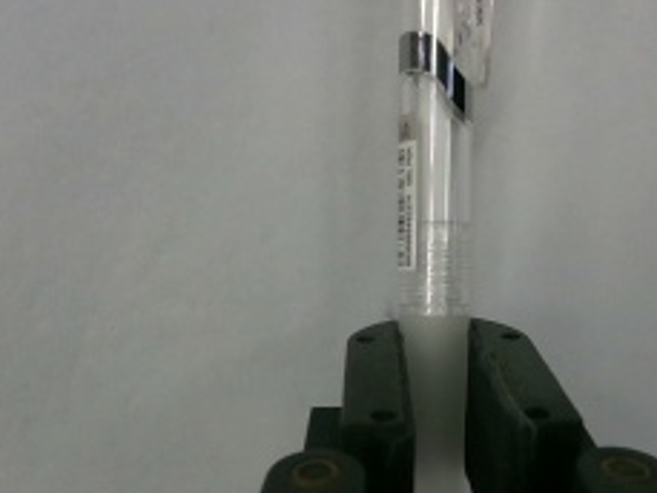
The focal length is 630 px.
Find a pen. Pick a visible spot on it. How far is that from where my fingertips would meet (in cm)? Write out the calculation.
Where the fingertips would meet: at (434, 371), depth ≈ 11.4 cm
Pen: at (437, 250), depth ≈ 9.0 cm
Forward = object depth - fingertip depth = 9.0 - 11.4 = -2.4 cm
Right of the fingertips ≈ -0.2 cm
Down from the fingertips ≈ -1.9 cm
Total distance = sqrt(forward^2 + right^2 + down^2) = sqrt((-2.4)^2 + (-0.2)^2 + (-1.9)^2) = 3.1 cm
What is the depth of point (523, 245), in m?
0.12
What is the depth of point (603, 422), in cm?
12.3
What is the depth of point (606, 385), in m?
0.12
